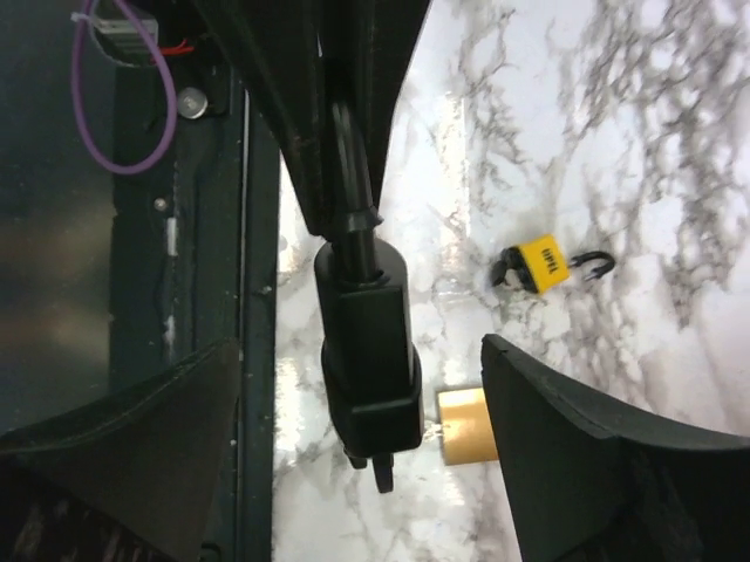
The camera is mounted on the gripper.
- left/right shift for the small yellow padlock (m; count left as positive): -0.146
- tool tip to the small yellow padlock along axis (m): 0.189
